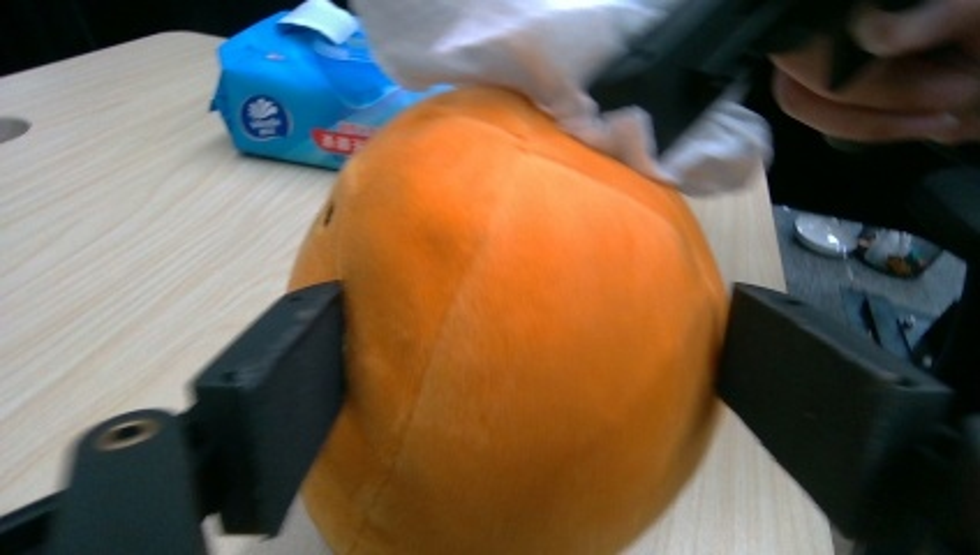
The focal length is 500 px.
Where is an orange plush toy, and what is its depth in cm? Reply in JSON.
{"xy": [518, 260], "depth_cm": 7.2}
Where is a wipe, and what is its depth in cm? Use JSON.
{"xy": [528, 47], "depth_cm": 9.3}
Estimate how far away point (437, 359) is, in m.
0.07
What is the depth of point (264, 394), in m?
0.06
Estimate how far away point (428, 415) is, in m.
0.07
